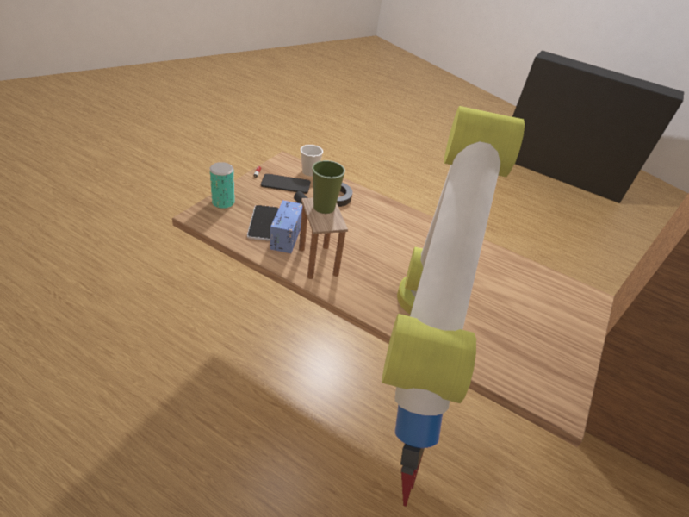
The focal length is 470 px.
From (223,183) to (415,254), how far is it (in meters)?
0.590

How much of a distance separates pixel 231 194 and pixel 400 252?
519 millimetres

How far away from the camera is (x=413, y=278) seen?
1.113 meters

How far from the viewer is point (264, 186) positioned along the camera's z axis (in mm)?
1504

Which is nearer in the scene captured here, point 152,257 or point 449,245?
point 449,245

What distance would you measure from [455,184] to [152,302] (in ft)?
5.044

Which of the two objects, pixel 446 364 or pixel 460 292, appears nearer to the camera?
pixel 446 364

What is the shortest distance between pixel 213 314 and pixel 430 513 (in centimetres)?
108.4

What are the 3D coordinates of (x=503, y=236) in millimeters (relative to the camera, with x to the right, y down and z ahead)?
(869, -120, 2593)

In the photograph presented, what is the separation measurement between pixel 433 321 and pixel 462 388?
98mm

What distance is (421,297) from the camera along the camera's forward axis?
0.711 metres

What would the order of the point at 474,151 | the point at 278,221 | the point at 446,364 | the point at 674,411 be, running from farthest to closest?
the point at 674,411 > the point at 278,221 > the point at 474,151 > the point at 446,364

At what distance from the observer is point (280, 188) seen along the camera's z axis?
1.504 meters

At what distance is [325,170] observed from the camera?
3.800ft

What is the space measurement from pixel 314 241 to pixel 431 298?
0.497 meters

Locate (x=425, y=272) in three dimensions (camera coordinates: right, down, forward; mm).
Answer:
(126, 22, 733)

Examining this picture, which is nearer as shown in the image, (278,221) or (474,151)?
(474,151)

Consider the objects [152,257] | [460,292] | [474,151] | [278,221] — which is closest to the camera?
[460,292]

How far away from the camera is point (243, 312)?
1.963 m

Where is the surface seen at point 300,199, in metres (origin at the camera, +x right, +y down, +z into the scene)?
(-0.134, -0.179, 1.438)

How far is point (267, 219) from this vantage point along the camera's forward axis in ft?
4.513

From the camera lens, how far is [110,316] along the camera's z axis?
1862 mm

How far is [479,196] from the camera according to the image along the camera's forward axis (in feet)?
2.518
